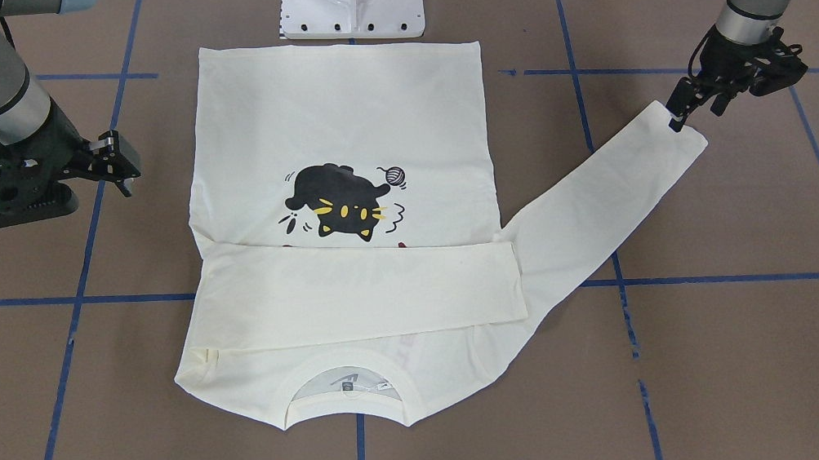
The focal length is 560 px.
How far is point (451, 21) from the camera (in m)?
1.066
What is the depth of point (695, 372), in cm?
80.9
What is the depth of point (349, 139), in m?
0.932
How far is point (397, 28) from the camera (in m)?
1.038
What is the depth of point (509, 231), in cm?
86.8
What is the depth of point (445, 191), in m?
0.910
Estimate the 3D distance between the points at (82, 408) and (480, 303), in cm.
56.2
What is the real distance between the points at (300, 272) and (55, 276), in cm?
35.3
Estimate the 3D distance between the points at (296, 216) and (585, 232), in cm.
45.3
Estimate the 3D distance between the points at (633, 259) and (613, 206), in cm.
9.1
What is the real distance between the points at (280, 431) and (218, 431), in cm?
8.2
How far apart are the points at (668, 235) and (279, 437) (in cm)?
66.1
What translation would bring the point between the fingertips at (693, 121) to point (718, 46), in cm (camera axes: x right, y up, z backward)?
-3.4, 8.6, 13.4
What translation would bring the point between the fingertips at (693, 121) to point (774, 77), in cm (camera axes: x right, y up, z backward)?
2.4, 3.3, 16.7
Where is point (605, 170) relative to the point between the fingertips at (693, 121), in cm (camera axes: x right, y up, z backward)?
-15.6, -8.3, 1.8
